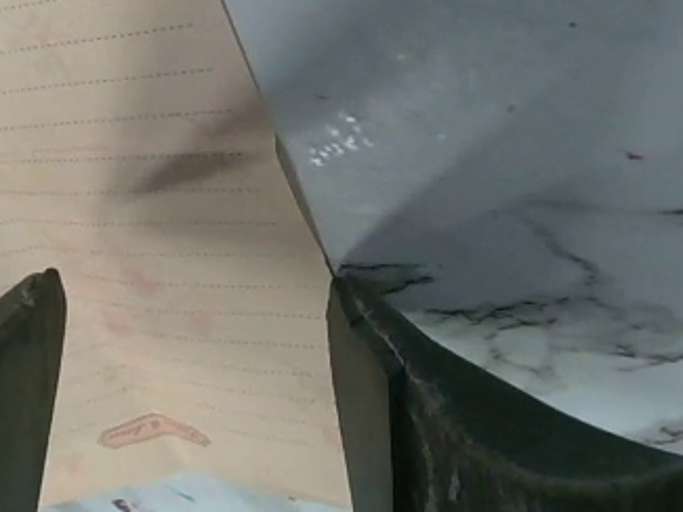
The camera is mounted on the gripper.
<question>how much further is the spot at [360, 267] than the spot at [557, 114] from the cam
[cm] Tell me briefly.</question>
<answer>3.4 centimetres, approximately.</answer>
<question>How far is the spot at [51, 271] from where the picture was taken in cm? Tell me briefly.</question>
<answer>Its depth is about 15.3 centimetres.</answer>
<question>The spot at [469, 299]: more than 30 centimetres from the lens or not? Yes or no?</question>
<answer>No.</answer>
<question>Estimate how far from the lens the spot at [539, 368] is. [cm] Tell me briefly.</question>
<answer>Maybe 15.0 centimetres.</answer>
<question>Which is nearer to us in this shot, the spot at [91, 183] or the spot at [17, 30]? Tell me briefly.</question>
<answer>The spot at [17, 30] is nearer the lens.</answer>
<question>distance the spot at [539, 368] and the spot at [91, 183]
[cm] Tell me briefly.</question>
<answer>Roughly 8.8 centimetres.</answer>
